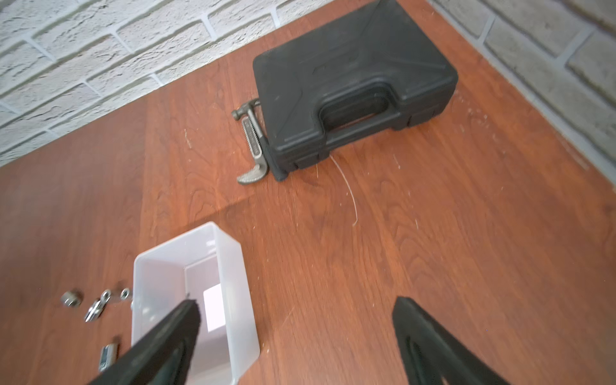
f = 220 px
Query: How much left-right adjustment before the fingers are lined up with the storage box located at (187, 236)?
Result: left 12.8 centimetres
Query: How much do the fingers need to go left or right to get in line with the tool case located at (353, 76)?
Result: right 6.9 centimetres
Query: How far must I push the gripper forward so the fingertips line up with the tool case?
Result: 24.4 centimetres
Query: How far does the hand need to go straight ahead to be even with the storage box?
Result: 13.6 centimetres
